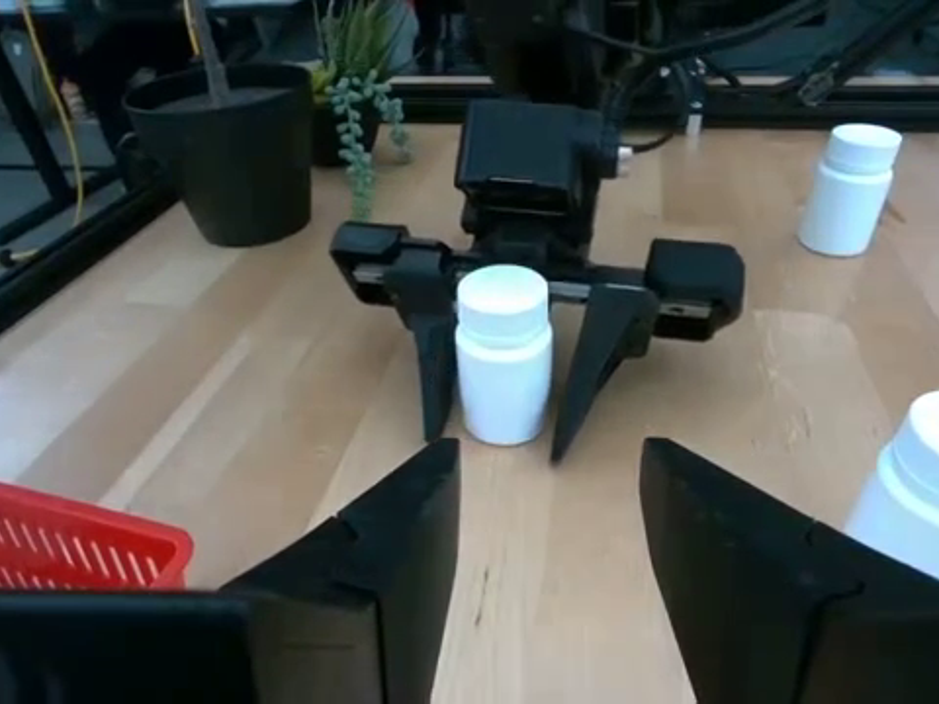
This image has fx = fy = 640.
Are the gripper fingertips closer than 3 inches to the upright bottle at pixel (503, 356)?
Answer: no
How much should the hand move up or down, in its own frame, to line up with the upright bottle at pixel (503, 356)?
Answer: 1.1 inches down
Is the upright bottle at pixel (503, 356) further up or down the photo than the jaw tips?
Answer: up
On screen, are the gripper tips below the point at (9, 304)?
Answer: yes
